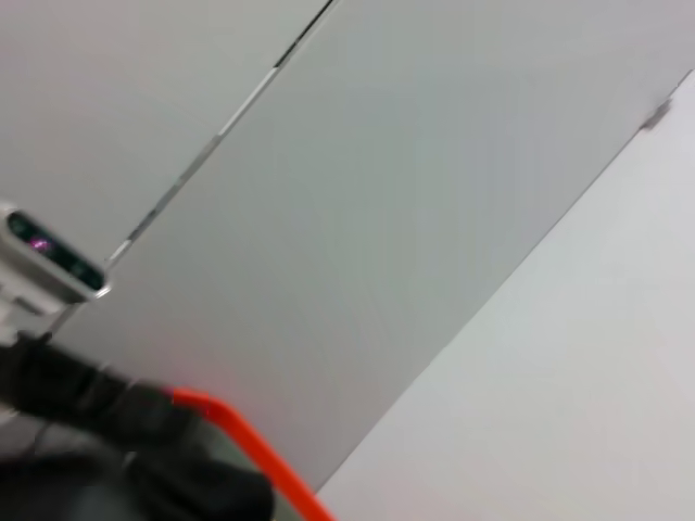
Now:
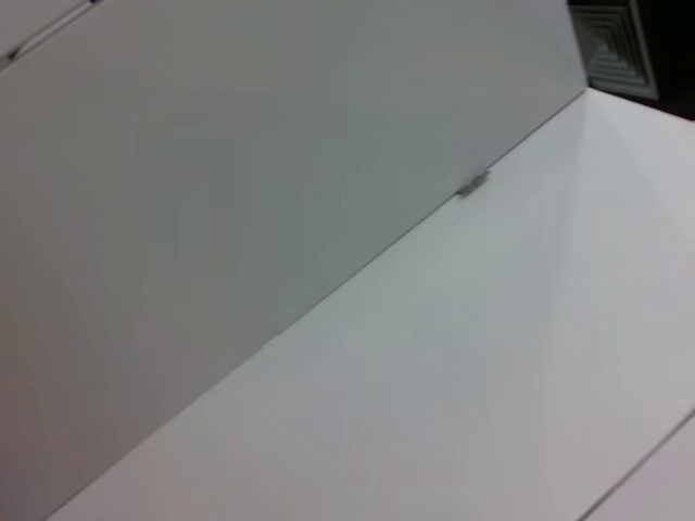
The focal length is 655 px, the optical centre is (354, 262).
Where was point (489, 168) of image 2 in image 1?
[670, 96]
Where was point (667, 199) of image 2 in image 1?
out of view
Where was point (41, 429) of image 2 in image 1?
[314, 398]
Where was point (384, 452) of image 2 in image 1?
[621, 375]
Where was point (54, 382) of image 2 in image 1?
[319, 357]
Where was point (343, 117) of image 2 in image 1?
[520, 82]
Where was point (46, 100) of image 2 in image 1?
[281, 127]
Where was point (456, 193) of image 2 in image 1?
[641, 128]
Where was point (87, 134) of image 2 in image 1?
[314, 147]
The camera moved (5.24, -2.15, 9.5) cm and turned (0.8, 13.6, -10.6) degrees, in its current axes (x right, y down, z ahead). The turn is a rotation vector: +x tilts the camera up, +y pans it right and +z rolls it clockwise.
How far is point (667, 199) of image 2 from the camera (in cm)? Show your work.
In image 1: out of view, so can't triangulate
Depth ≈ 68.5 cm
